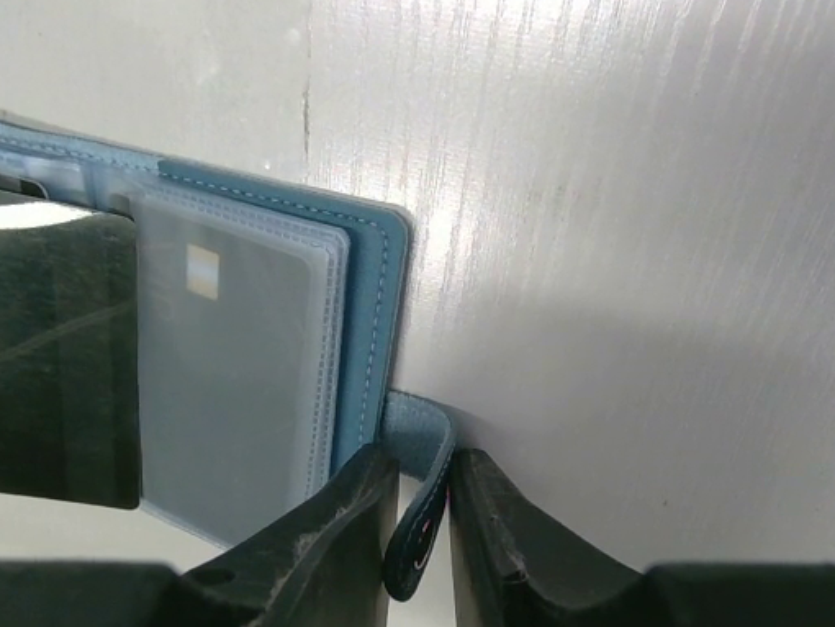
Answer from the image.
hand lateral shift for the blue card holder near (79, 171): left 77 millimeters
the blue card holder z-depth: 142 millimeters
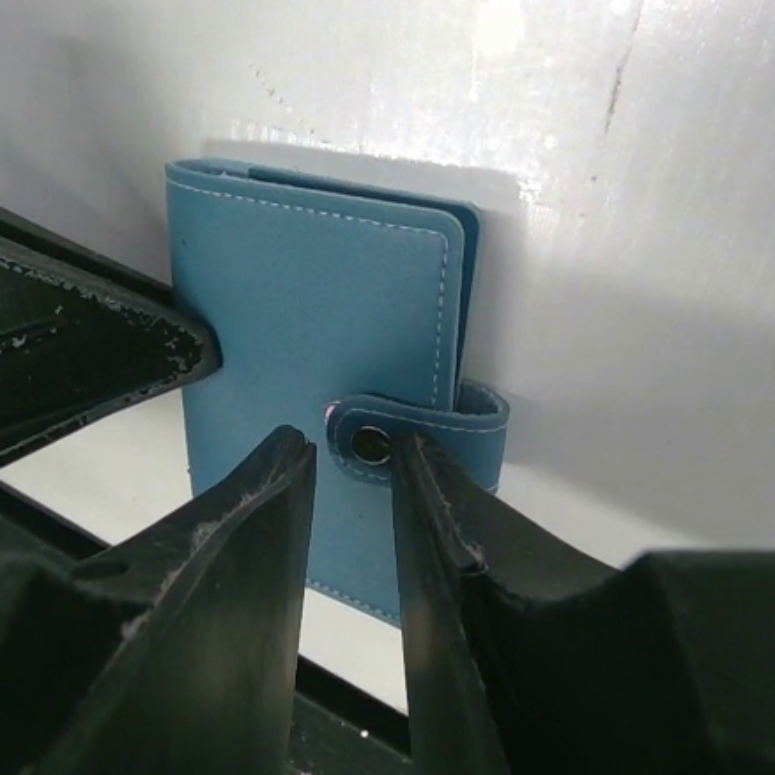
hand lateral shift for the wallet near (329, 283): left 5 millimeters
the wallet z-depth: 148 millimeters
